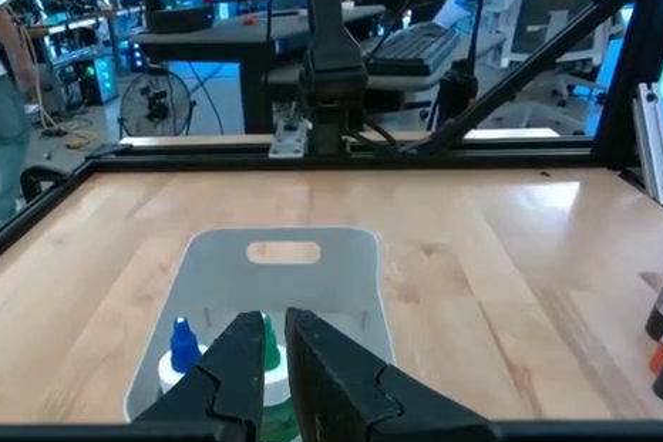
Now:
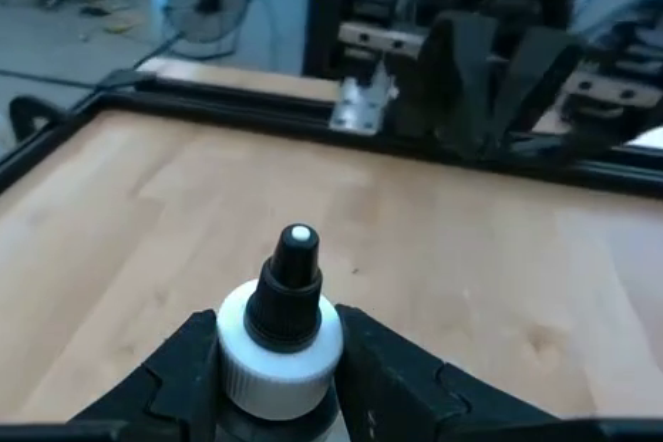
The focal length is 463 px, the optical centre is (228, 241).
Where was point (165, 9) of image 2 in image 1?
[120, 120]
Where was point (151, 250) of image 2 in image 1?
[150, 246]
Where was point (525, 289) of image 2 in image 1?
[418, 227]
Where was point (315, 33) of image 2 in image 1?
[251, 107]
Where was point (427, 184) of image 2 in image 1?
[345, 182]
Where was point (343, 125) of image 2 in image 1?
[278, 154]
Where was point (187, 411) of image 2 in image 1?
on the gripper
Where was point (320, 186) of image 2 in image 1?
[268, 195]
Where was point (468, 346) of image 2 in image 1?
[382, 260]
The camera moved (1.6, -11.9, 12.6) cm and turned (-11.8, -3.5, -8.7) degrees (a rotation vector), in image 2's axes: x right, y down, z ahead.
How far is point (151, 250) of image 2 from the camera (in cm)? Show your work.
Same point in image 1: (150, 246)
Lens distortion: small
With the camera's turn undone = (150, 246) rotated by (11.8, 3.5, 8.7) degrees = (185, 140)
Shift in y = 140 − 250 = -110 px
Pixels from centre = 140 − 241 = -101 px
Depth = (focal length × move down − pixels from centre × move ahead) ÷ shift = (463 × (-11.9) − (-101) × 12.6) ÷ (-110) = (-5509.7 − (-1272.6)) ÷ (-110) = -4237.1 ÷ (-110) = 38.5 cm
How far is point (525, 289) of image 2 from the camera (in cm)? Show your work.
Same point in image 1: (418, 227)
Lens distortion: small
With the camera's turn undone = (418, 227) rotated by (11.8, 3.5, 8.7) degrees = (464, 161)
Shift in y = 161 − 289 = -128 px
Pixels from centre = 161 − 241 = -80 px
Depth = (focal length × move down − pixels from centre × move ahead) ÷ shift = (463 × (-11.9) − (-80) × 12.6) ÷ (-128) = (-5509.7 − (-1008)) ÷ (-128) = -4501.7 ÷ (-128) = 35.2 cm
